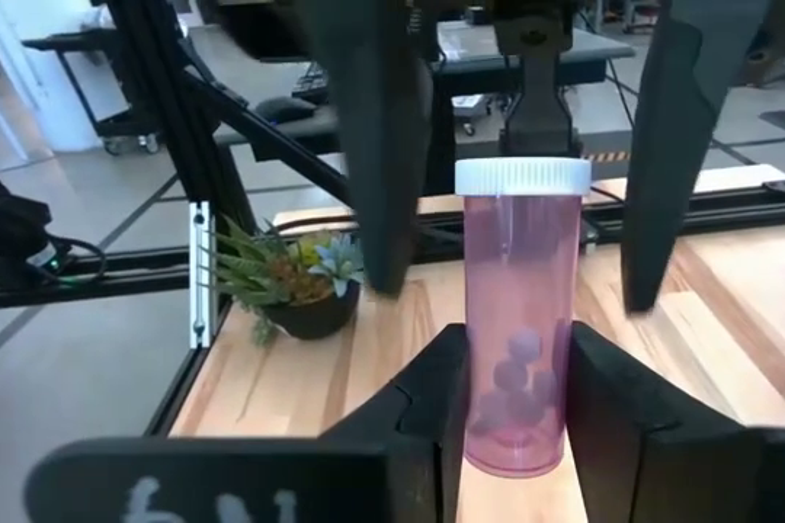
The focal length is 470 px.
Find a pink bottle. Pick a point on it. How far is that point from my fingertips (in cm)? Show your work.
Where the fingertips would meet: pixel (509, 344), depth ≈ 10.9 cm
Pink bottle: pixel (522, 193), depth ≈ 8.7 cm
Forward = object depth - fingertip depth = 8.7 - 10.9 = -2.2 cm
Right of the fingertips ≈ 0.0 cm
Down from the fingertips ≈ -3.1 cm
Distance = sqrt(forward^2 + right^2 + down^2) = sqrt((-2.2)^2 + 0.0^2 + (-3.1)^2) = 3.8 cm
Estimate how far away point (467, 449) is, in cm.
10.0
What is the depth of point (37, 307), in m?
0.549
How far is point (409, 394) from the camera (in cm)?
7.1
